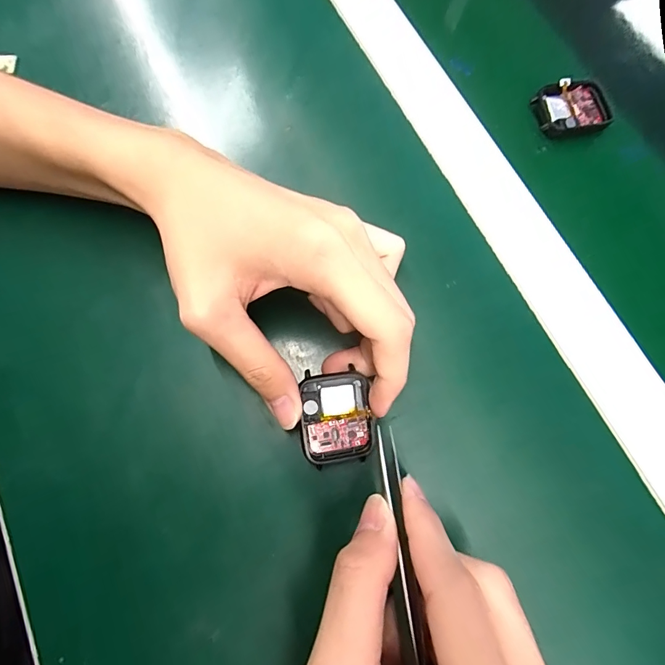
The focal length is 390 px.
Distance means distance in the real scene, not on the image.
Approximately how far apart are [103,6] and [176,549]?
36.5 cm

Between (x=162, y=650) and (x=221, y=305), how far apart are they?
161mm

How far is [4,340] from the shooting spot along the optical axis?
0.224m

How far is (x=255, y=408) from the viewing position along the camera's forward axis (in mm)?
211

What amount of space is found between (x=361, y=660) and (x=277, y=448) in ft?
0.323

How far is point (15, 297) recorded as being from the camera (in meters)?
0.231

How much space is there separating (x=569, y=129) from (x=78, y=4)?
1.173 ft

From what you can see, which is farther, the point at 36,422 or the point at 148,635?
the point at 36,422

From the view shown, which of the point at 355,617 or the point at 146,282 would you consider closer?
the point at 355,617

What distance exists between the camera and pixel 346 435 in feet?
0.652

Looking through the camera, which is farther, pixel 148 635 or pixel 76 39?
pixel 76 39

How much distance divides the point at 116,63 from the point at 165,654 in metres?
0.355

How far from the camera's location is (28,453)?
200mm

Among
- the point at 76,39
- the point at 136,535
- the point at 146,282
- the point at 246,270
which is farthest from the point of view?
the point at 76,39

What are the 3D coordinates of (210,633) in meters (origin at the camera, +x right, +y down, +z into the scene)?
(-0.057, 0.140, 0.182)

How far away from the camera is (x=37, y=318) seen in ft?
0.743

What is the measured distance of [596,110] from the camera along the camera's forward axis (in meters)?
0.259

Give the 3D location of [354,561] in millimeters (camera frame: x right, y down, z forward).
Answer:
(8, 86, 148)

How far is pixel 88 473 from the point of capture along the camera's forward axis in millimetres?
198

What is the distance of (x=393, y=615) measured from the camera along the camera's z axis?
168 millimetres

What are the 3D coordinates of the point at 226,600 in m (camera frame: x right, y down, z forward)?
(-0.050, 0.125, 0.184)

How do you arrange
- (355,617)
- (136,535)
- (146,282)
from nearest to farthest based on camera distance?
1. (355,617)
2. (136,535)
3. (146,282)

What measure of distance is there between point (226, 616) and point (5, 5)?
1.436 feet
